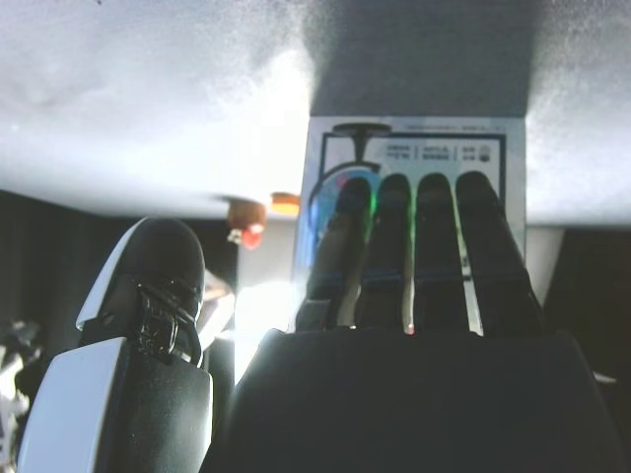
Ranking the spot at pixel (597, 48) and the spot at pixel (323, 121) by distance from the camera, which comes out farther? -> the spot at pixel (323, 121)
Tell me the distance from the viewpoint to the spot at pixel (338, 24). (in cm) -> about 13.4cm
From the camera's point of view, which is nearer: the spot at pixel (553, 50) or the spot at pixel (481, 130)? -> the spot at pixel (553, 50)
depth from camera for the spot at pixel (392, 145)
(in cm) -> about 20.1cm
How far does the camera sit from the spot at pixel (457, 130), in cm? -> about 19.6cm
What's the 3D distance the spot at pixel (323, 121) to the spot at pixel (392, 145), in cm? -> about 5.0cm
